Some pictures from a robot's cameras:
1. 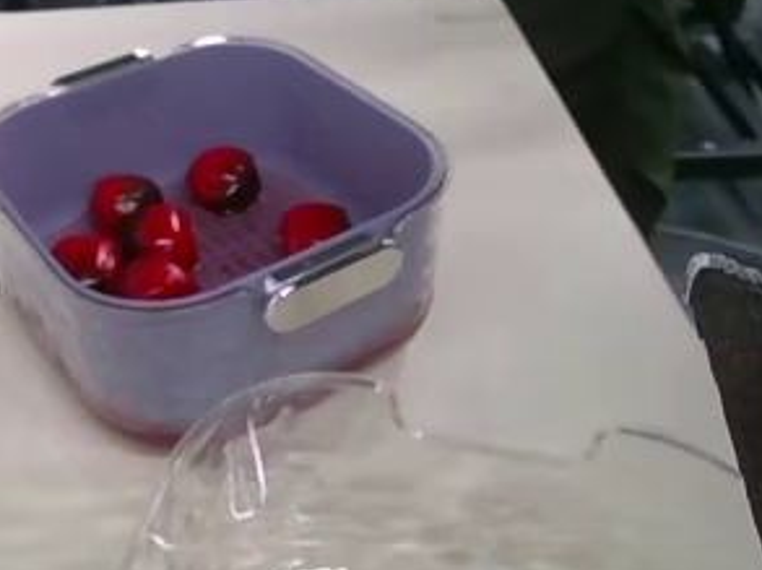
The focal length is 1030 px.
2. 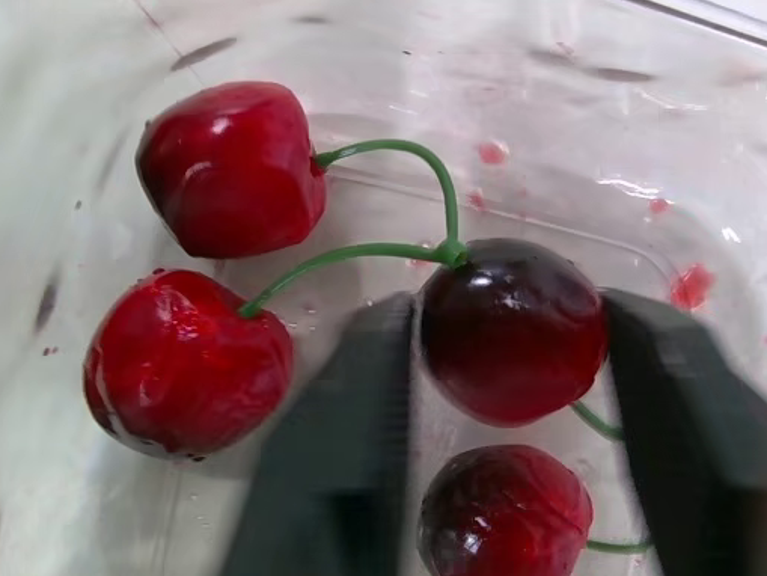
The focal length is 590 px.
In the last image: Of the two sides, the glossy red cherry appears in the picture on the left.
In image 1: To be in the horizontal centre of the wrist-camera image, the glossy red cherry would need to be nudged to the right.
